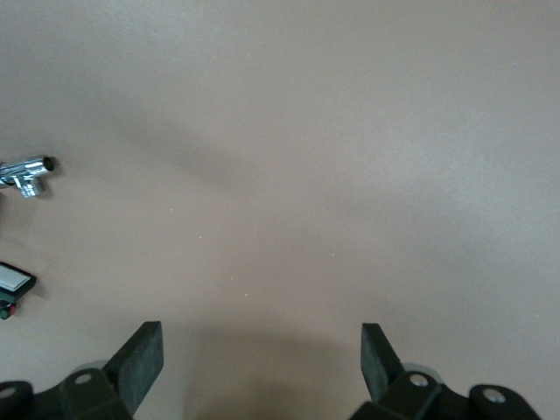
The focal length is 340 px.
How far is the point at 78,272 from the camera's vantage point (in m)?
0.39

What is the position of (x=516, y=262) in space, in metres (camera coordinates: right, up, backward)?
(0.262, -0.054, -0.376)

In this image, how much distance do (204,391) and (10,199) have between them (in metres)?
0.32

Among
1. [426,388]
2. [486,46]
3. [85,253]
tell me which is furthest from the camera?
[85,253]

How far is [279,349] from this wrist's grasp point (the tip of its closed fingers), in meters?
0.27

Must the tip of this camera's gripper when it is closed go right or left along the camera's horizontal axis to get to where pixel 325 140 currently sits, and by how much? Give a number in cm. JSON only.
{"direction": "right", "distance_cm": 5.3}

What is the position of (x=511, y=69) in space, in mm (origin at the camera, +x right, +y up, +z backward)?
(215, 136, -316)

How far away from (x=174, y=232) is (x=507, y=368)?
43.9 cm

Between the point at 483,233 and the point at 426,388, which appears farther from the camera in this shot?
the point at 483,233

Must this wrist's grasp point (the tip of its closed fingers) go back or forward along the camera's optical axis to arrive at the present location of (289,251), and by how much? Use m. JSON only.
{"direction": "forward", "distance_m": 0.210}

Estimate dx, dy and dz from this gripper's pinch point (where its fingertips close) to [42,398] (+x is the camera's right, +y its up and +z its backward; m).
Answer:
(-0.063, 0.006, 0.062)

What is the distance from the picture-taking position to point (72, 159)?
0.35 meters

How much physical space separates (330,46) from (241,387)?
40.7 centimetres

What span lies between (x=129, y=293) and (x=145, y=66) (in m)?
0.25

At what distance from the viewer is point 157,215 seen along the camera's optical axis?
0.36 meters

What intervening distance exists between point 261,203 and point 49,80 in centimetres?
23.6

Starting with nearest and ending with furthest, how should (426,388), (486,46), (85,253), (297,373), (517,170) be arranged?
(426,388) < (486,46) < (517,170) < (85,253) < (297,373)

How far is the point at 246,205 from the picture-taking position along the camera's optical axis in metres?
0.36

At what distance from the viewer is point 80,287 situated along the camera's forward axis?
391mm

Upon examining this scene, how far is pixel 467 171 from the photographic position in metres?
0.35

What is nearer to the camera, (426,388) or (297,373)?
(426,388)

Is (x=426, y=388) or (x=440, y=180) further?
(x=440, y=180)

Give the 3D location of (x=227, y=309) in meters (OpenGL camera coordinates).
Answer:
(-0.065, -0.112, -0.397)

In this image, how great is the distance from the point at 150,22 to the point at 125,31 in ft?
0.08

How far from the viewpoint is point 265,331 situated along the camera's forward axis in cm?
40.6

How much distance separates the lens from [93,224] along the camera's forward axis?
36.7cm

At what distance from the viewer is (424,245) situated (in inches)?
14.61
